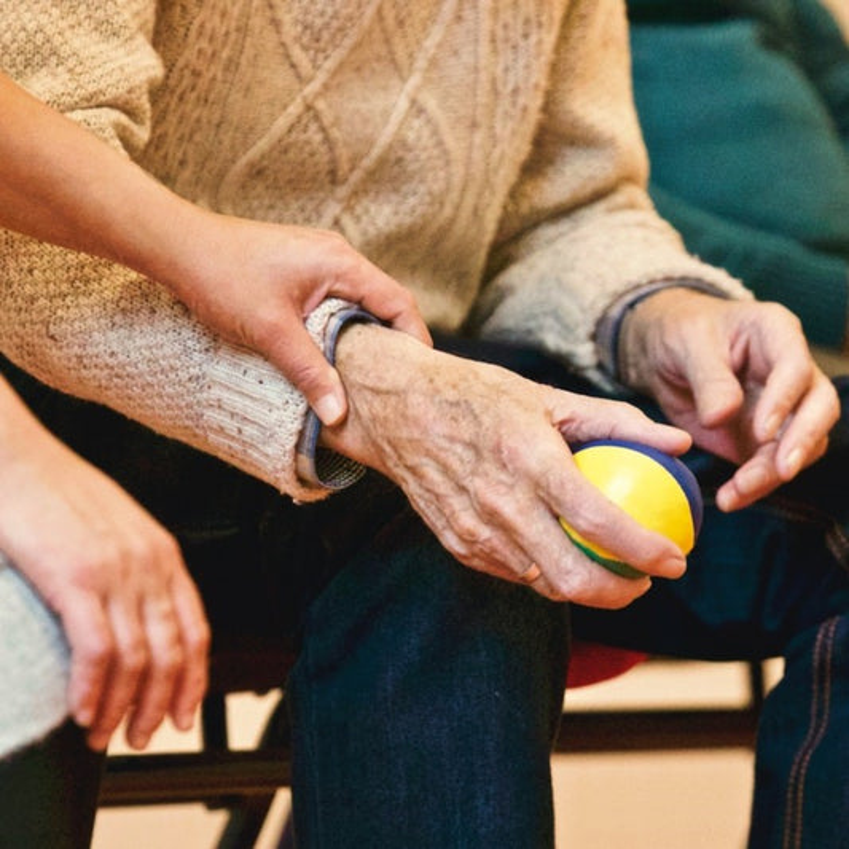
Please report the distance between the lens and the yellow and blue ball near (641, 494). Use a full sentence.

From where the picture was taken, the yellow and blue ball near (641, 494) is about 834 millimetres away.

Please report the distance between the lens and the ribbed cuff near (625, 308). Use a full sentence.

From where the picture was taken, the ribbed cuff near (625, 308) is about 1068 millimetres away.

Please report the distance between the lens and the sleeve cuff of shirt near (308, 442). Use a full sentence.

From where the picture was taken, the sleeve cuff of shirt near (308, 442) is about 892 millimetres away.

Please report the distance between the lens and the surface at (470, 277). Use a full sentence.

From where the picture was taken, the surface at (470, 277) is about 1126 millimetres away.

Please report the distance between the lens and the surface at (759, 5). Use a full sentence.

From where the picture was taken, the surface at (759, 5) is about 1449 millimetres away.

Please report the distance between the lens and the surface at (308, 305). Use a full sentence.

From where the picture was taken, the surface at (308, 305) is about 898 millimetres away.

